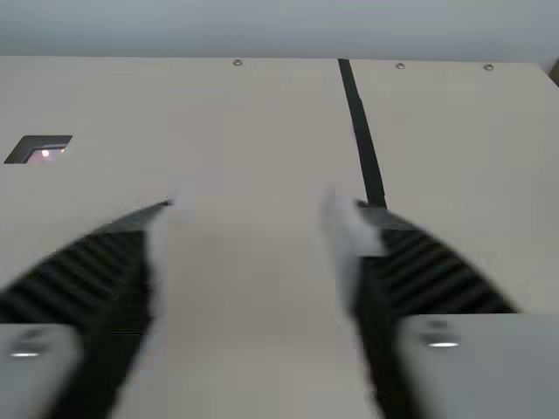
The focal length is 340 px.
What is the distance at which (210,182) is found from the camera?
0.378 metres

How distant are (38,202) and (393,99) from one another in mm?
457

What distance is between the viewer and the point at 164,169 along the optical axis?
0.389 meters

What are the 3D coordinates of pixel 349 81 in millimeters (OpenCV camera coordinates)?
(104, -189, 508)

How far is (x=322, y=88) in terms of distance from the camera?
495mm

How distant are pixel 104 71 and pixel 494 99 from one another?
57.7cm

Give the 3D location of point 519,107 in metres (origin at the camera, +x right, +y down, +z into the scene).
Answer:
(0.332, -0.140, 0.471)

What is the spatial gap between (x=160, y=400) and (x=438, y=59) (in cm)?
64.5

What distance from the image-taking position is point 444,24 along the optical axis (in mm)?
557

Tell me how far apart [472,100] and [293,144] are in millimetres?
275

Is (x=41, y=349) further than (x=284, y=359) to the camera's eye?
No

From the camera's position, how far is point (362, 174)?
15.29 inches

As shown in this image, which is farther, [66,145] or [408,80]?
[408,80]

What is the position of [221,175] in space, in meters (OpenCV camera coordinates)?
(-0.066, -0.038, 0.385)

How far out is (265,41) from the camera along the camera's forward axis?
574mm

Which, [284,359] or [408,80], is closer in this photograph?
[284,359]

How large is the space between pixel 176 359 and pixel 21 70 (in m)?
0.521

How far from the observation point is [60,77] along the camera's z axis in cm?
50.7

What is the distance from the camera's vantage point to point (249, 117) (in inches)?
17.74

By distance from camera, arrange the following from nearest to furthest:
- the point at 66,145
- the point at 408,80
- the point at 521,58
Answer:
the point at 66,145 → the point at 408,80 → the point at 521,58

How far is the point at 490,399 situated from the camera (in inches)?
2.15

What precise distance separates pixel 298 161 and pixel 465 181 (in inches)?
7.45

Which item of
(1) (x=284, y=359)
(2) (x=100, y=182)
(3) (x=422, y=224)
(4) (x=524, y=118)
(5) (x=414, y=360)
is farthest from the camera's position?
(4) (x=524, y=118)
